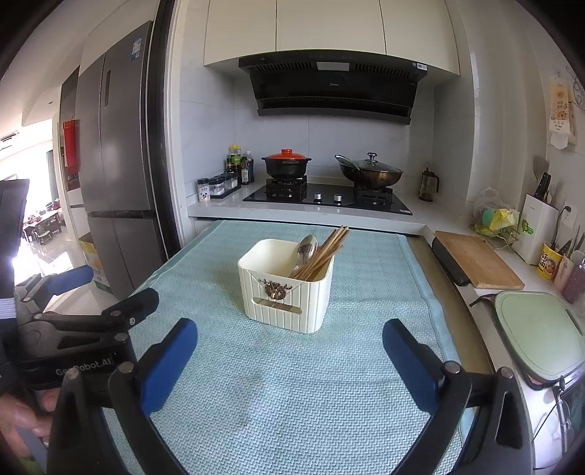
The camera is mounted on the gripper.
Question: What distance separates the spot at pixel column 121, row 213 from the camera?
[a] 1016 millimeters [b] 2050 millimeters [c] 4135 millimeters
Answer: [a]

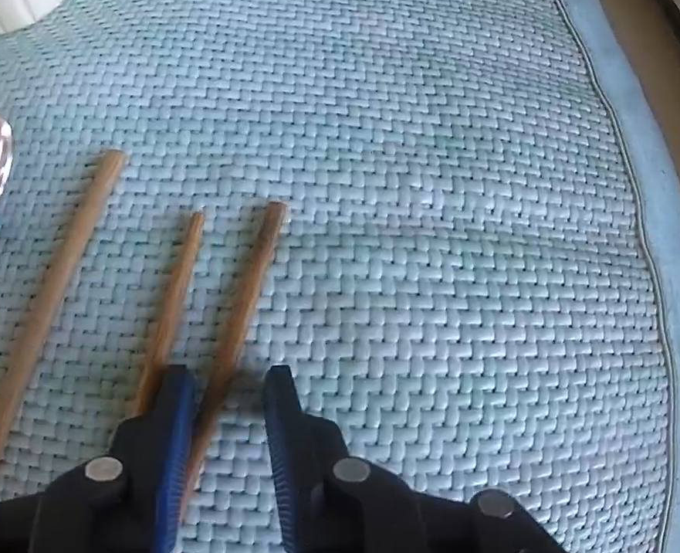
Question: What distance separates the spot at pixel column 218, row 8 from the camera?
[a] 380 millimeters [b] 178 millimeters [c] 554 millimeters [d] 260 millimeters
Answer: [b]

